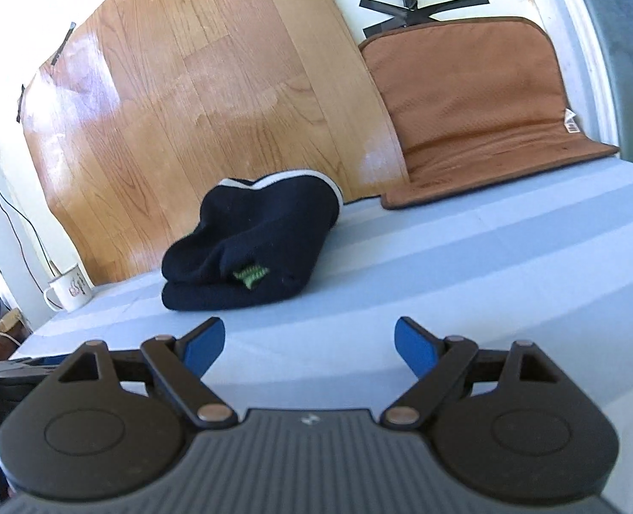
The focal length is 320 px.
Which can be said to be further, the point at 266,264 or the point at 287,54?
the point at 287,54

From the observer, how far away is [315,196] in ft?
1.090

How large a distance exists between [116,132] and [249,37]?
0.872 feet

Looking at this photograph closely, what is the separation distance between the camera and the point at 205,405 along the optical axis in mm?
61

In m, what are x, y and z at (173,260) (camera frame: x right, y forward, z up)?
(-0.144, 0.300, -0.003)

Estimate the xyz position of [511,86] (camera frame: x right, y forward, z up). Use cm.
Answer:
(26.0, 32.3, 22.8)

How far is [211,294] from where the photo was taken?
0.290 meters

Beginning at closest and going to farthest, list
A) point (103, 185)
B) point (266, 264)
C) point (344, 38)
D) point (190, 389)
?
point (190, 389)
point (266, 264)
point (344, 38)
point (103, 185)

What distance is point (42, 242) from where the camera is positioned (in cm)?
52.9

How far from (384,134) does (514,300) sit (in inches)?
10.78

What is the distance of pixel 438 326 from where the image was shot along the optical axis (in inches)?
7.36

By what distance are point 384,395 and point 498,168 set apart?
0.325 metres

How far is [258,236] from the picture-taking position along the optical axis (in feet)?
0.918

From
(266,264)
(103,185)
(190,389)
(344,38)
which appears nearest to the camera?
(190,389)

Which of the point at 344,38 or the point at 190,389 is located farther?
the point at 344,38

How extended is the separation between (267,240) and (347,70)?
25.7cm

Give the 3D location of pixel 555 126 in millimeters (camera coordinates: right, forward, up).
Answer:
(329, 322, 181)

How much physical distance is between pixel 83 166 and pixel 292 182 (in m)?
0.420

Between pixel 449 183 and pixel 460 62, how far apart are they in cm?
17.0

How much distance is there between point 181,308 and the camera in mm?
303

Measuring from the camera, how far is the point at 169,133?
0.422m

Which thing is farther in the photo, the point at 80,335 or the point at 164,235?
the point at 164,235

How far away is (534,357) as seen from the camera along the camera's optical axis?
7.3cm
